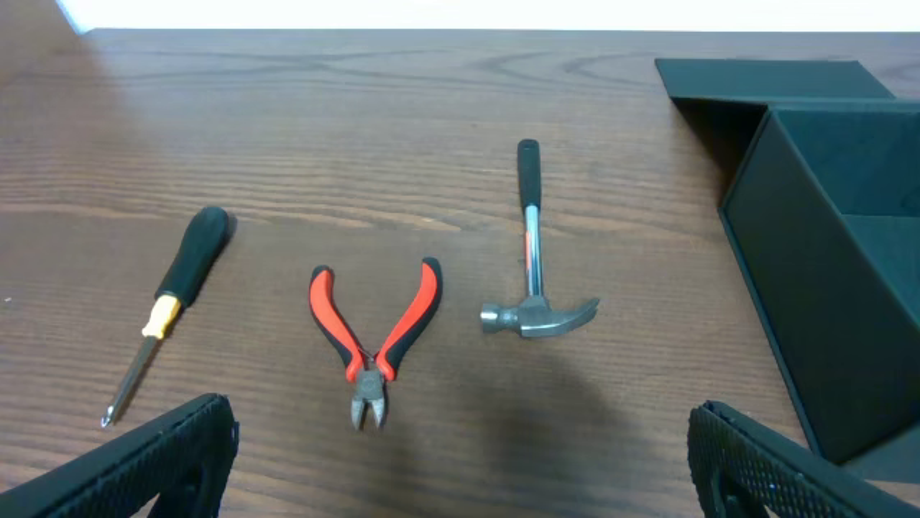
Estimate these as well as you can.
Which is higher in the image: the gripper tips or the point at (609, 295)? In the image, the point at (609, 295) appears higher than the gripper tips.
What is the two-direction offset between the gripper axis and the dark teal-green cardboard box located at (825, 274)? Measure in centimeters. The gripper should go 17.2 centimetres to the right and 3.0 centimetres down.
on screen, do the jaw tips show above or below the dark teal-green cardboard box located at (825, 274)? In the picture, the jaw tips are below the dark teal-green cardboard box located at (825, 274).
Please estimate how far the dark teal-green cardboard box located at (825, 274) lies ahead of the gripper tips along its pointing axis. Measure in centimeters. 12.2 centimetres.
